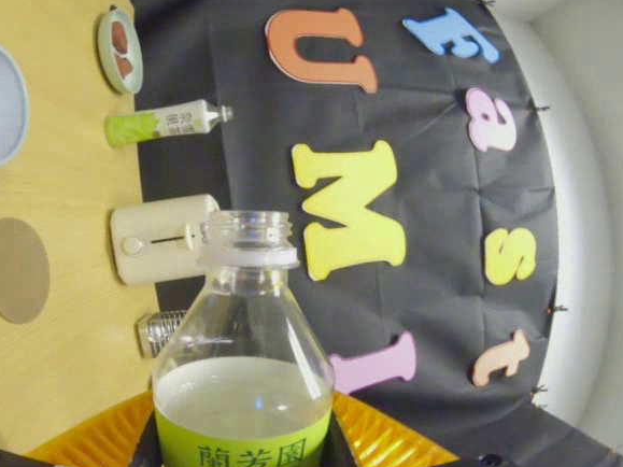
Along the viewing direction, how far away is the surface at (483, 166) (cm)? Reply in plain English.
94.7 cm from the camera.
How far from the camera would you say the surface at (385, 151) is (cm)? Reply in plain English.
I'd say 84.6 cm.
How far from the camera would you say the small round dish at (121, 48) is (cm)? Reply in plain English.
Close to 50.8 cm.
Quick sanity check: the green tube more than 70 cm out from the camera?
No
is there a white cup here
No
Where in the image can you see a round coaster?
(15, 269)
